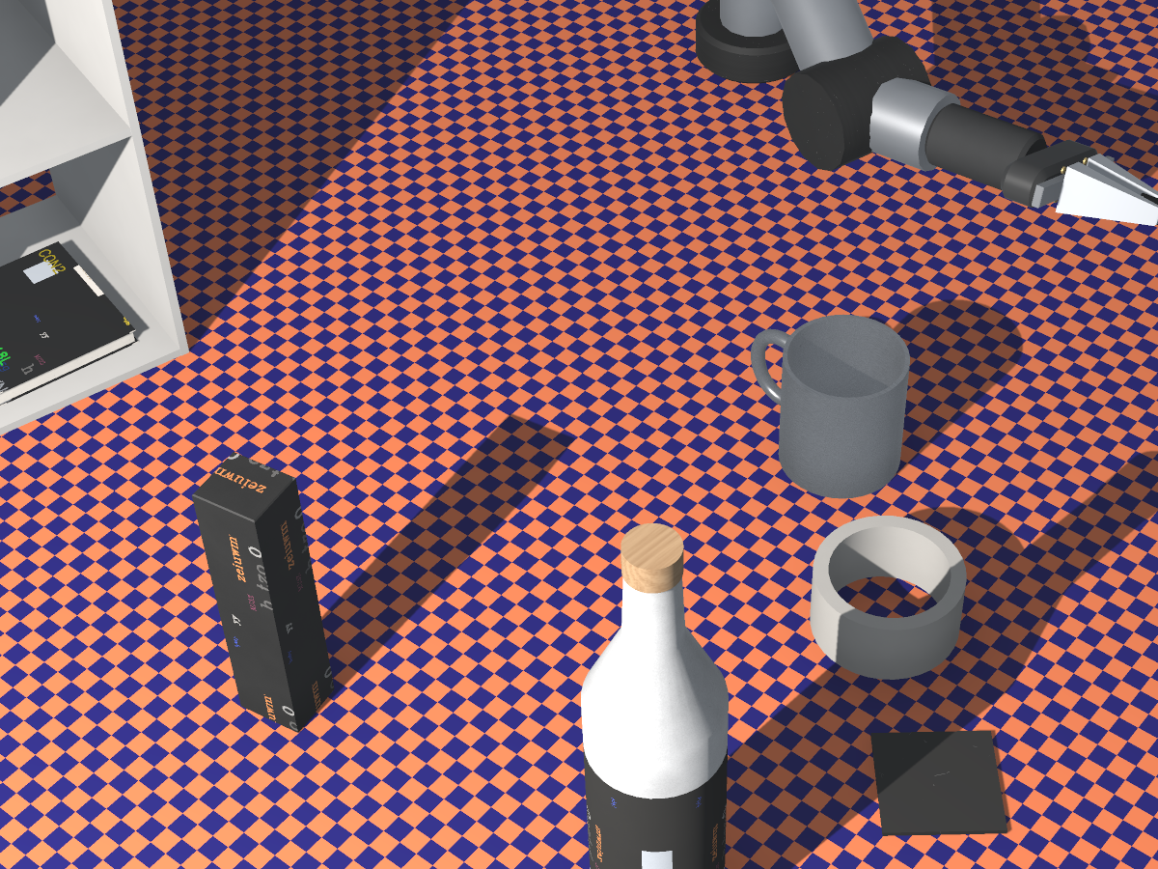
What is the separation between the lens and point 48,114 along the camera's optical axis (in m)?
1.453

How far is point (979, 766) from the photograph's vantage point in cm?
129.6

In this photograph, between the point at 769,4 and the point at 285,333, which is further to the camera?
the point at 769,4

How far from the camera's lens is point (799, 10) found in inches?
62.14

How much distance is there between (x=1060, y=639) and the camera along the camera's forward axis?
4.483ft

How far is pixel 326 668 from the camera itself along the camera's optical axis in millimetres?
1338

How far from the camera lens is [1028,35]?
1.833 m

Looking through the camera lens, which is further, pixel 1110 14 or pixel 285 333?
pixel 1110 14

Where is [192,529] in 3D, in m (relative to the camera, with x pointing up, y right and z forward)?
(-0.064, -0.261, 1.460)

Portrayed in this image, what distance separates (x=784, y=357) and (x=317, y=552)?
0.336 metres

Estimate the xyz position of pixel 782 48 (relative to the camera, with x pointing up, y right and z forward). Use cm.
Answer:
(31.7, 16.7, 177.5)

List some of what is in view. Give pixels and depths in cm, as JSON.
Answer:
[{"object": "bottle", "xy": [654, 725], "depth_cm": 107.7}, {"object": "mug", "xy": [833, 427], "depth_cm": 141.3}]

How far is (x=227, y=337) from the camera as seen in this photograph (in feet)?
5.238

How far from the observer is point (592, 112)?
177.7 centimetres

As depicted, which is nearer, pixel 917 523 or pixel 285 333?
pixel 917 523

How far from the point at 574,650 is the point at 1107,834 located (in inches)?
13.57

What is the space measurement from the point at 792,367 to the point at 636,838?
42.8 centimetres

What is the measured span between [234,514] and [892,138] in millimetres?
587
